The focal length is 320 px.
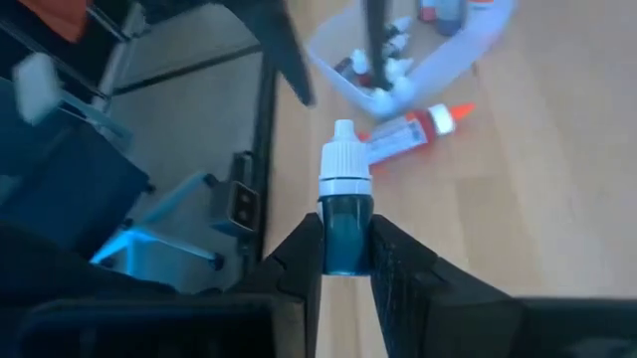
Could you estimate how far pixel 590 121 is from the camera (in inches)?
10.69

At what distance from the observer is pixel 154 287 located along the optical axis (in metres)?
1.047

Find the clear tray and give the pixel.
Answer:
[453, 45]

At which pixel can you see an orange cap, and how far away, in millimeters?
(460, 111), 297 millimeters

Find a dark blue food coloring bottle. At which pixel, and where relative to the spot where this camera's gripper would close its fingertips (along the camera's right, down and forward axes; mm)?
(345, 224), offset (-2, -4, -8)

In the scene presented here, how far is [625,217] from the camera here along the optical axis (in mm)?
236

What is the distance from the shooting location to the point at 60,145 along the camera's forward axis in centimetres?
111.2

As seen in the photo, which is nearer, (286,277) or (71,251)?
(286,277)

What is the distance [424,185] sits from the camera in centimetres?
30.1

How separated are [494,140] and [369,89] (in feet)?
0.452

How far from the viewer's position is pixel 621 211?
23.8cm

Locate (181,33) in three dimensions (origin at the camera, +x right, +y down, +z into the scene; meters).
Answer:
(-0.924, -0.991, 2.177)

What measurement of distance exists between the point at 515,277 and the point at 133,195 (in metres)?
1.040

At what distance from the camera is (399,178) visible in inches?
12.32

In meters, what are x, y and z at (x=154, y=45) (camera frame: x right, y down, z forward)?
(-1.143, -0.939, 2.246)

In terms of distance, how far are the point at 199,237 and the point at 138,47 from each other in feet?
5.642

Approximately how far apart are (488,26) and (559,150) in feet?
0.442

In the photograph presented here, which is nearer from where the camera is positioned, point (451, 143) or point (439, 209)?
point (439, 209)

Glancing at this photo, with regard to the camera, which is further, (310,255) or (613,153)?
(613,153)

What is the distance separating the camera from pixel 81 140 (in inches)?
42.54
